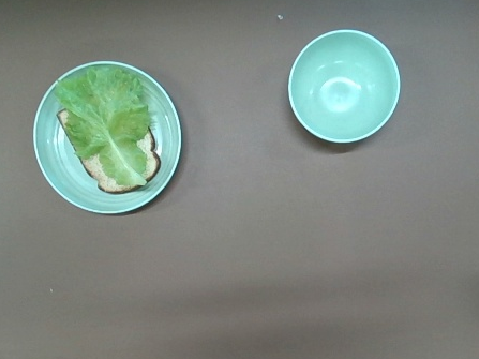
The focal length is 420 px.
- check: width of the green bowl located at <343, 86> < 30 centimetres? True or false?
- true
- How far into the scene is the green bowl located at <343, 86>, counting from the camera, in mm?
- 541 millimetres, roughly.
